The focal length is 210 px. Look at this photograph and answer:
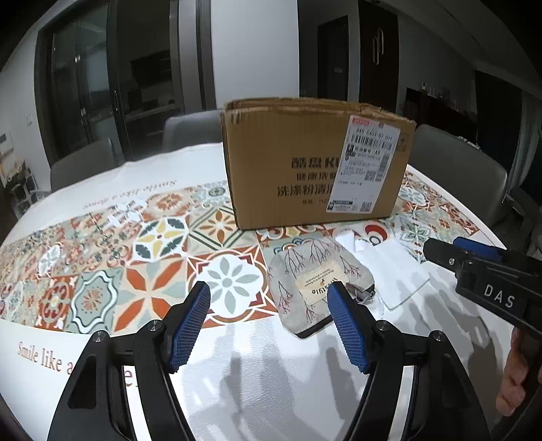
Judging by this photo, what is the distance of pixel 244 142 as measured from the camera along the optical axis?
0.625 feet

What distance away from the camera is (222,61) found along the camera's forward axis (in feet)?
3.245

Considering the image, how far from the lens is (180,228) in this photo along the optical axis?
27.9 centimetres

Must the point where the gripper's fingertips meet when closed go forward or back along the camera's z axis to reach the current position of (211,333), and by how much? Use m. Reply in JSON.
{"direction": "forward", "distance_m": 0.033}

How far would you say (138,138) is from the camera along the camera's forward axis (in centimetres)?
264.1

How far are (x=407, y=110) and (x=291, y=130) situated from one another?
9.466 ft

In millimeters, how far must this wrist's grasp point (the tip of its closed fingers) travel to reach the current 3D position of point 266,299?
68

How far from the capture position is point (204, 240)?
0.846ft

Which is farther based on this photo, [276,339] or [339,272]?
[339,272]

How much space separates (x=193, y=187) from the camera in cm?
37.4

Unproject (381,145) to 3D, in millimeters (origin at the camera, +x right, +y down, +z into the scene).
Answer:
(132, -99, 203)

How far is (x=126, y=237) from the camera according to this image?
0.266m

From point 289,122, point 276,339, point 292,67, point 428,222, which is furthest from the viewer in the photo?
point 292,67

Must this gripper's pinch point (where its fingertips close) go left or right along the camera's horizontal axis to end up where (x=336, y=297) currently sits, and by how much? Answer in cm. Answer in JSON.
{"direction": "right", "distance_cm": 3.6}

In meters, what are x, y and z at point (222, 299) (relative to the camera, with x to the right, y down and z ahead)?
(-0.045, 0.066, 0.192)

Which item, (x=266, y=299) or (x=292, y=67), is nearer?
(x=266, y=299)

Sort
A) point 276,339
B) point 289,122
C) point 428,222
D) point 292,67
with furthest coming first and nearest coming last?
point 292,67 → point 428,222 → point 289,122 → point 276,339

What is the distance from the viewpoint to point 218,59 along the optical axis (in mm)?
971

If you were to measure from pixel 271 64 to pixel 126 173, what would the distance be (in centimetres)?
118.9

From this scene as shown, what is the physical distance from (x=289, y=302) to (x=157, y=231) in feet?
0.711

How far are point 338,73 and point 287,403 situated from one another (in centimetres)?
332.9

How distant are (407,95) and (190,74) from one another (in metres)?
2.587

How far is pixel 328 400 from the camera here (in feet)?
0.375

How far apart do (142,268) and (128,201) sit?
0.702 ft

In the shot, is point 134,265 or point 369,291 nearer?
point 369,291

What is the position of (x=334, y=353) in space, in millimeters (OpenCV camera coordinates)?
(55, 102, 145)

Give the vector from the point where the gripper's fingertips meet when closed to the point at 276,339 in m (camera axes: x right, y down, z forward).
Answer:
(0.007, 0.057, 0.029)
